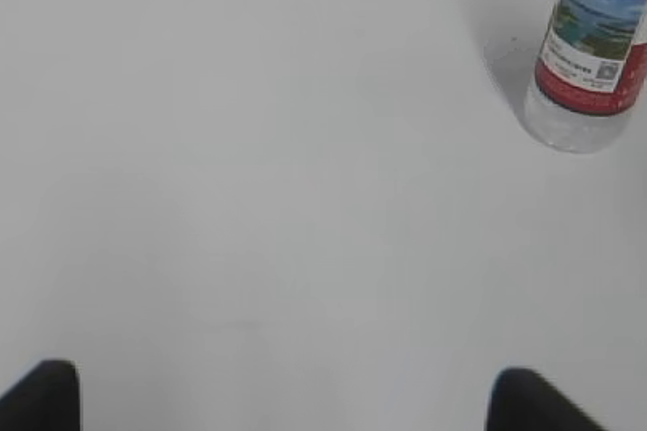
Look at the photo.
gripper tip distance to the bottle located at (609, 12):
0.375 metres
